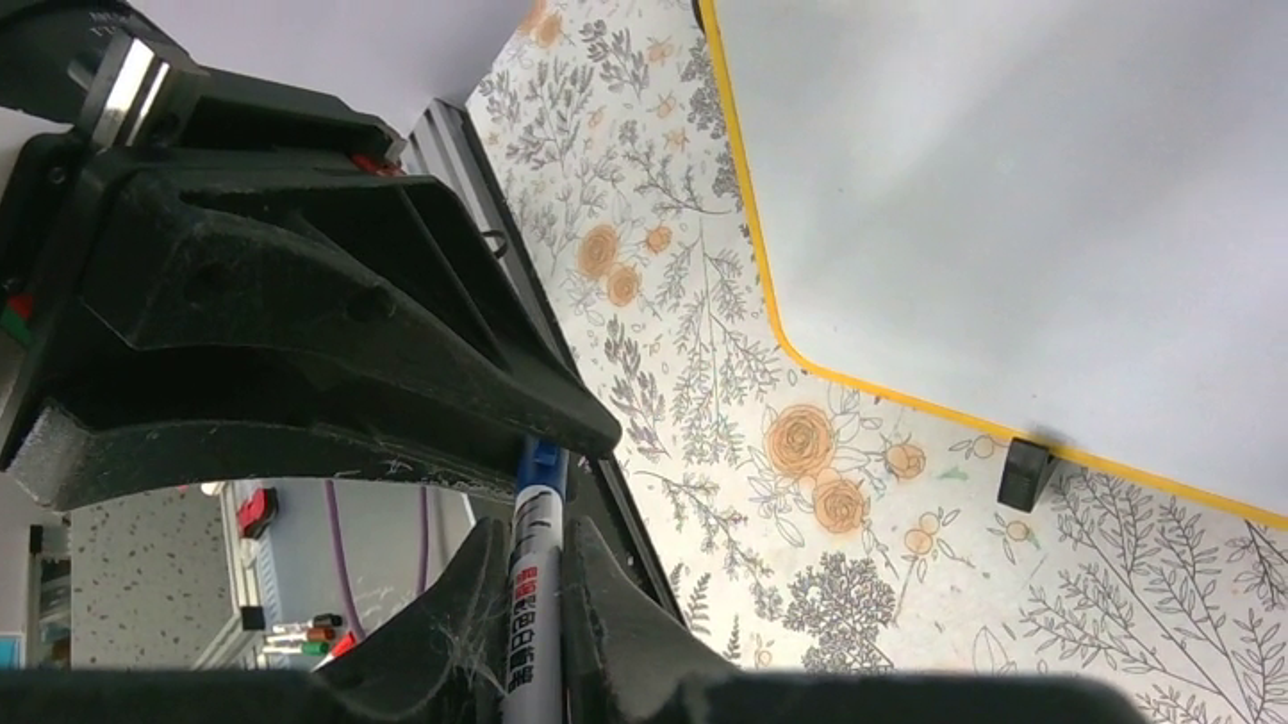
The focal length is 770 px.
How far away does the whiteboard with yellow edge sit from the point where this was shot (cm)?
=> 24.1 cm
